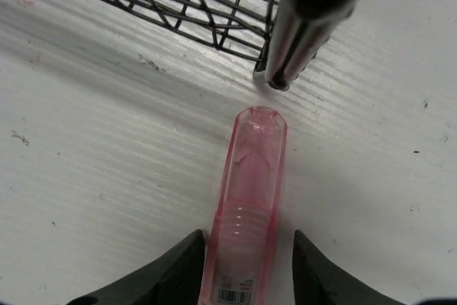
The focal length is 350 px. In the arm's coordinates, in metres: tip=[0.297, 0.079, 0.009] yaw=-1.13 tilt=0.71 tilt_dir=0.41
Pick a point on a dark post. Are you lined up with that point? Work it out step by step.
Dark post: at (303, 32)
Going straight down, the gripper lands at: (247, 238)
Error right in the picture ≈ 0.010 m
Error up in the picture ≈ 0.056 m
Picture right, in the arm's axes = (cos(yaw), sin(yaw)) = (cos(-1.13), sin(-1.13)) = (0.427, -0.904)
Picture up, in the arm's axes = (-sin(yaw), cos(yaw)) = (0.904, 0.427)
Move = error right * picture right + error up * picture up = 0.010 * (0.427, -0.904) + 0.056 * (0.904, 0.427) = (0.055, 0.015) m
Target = tip + move = (0.297, 0.079) + (0.055, 0.015) = (0.352, 0.094) m
Length of the move = sqrt(0.055^2 + 0.015^2) = 0.057 m
Lined up (within 0.02 m)? 0.057 >= 0.02, so no
